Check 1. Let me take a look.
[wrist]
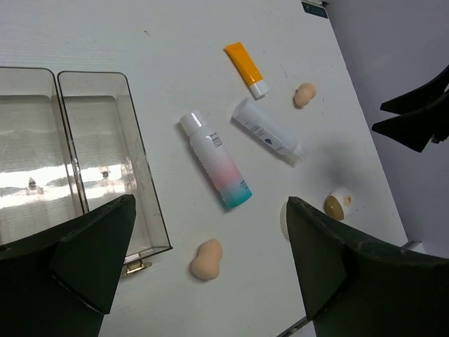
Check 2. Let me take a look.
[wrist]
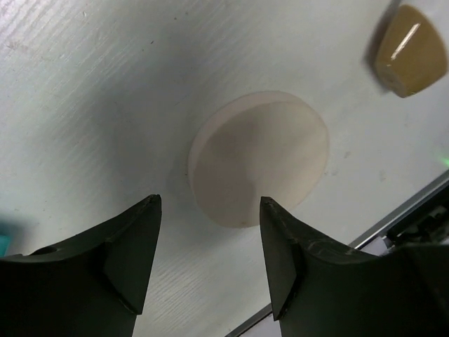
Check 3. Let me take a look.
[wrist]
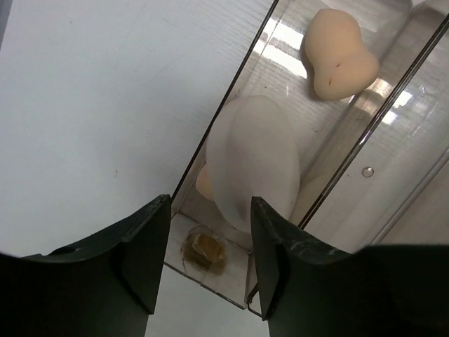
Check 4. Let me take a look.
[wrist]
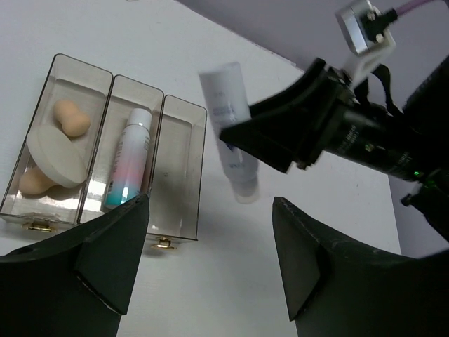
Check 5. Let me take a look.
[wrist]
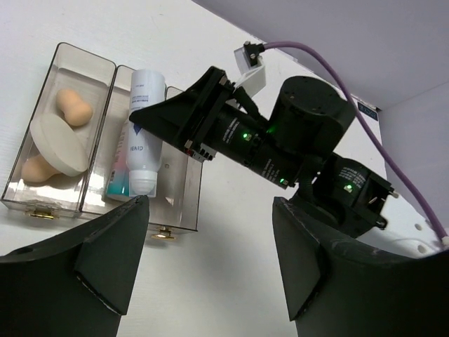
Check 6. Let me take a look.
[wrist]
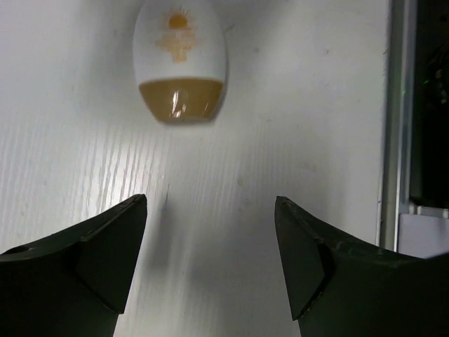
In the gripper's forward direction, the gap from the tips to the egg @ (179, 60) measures 8.2 cm.
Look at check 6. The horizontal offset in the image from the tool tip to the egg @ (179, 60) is 2.0 cm to the left.
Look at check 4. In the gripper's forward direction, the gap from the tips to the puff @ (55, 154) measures 14.2 cm.
